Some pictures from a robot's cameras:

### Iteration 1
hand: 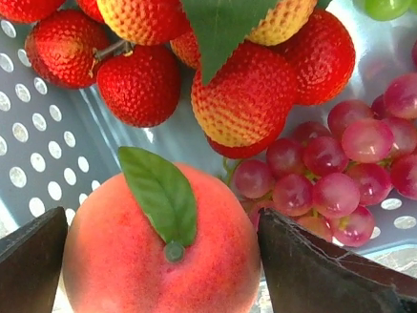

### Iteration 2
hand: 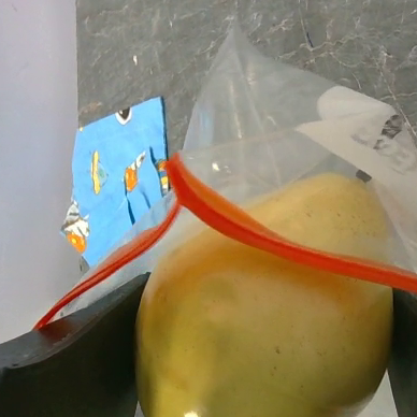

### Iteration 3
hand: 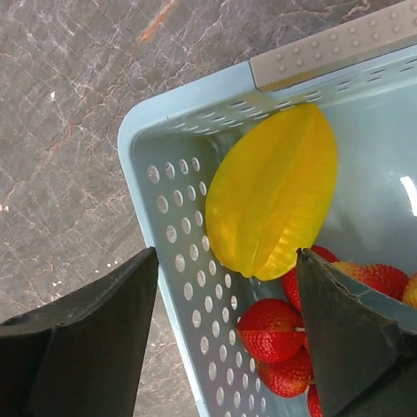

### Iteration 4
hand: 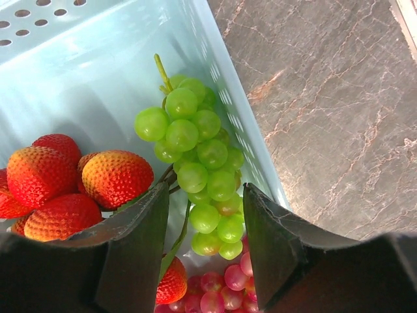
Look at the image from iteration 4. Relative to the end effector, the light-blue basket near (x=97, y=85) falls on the left.
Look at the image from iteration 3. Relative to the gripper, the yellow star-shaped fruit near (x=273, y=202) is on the right.
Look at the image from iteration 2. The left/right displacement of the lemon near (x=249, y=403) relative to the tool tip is 0.1 inches left.
